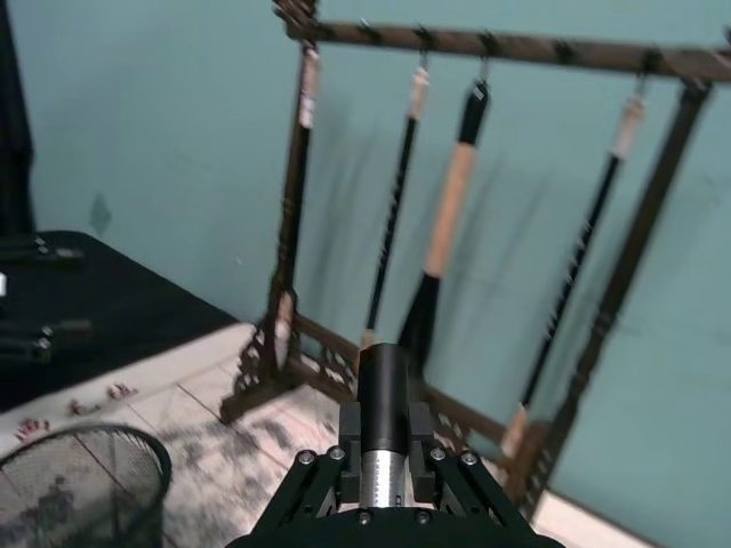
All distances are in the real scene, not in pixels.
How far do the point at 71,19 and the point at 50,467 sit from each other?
69.6 cm

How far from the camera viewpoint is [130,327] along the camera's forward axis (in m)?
0.530

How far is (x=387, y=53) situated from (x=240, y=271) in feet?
1.051

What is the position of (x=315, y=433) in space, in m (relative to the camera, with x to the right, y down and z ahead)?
(-0.043, 0.147, 0.415)

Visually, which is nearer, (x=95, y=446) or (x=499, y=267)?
(x=95, y=446)

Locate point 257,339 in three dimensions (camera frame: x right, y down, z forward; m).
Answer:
(-0.095, 0.059, 0.405)

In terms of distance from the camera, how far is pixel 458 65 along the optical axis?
0.376 meters

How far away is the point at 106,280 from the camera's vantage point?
62.8 centimetres

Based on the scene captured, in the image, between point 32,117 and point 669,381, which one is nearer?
point 669,381

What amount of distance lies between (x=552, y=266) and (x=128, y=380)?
0.408m

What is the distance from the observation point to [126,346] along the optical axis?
492mm

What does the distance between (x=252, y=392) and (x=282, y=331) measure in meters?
0.078

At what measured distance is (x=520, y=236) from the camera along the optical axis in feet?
1.228

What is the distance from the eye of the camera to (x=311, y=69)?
1.002 ft

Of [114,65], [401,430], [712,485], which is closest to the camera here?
[401,430]

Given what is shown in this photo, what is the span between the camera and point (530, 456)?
0.930ft

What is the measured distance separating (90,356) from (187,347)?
0.096 metres

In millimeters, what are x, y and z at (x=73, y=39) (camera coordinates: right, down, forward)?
(-442, -360, 682)

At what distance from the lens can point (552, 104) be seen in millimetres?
340

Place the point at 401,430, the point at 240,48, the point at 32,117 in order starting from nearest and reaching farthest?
the point at 401,430, the point at 240,48, the point at 32,117

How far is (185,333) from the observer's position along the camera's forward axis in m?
0.535

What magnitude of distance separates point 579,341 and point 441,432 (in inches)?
5.48
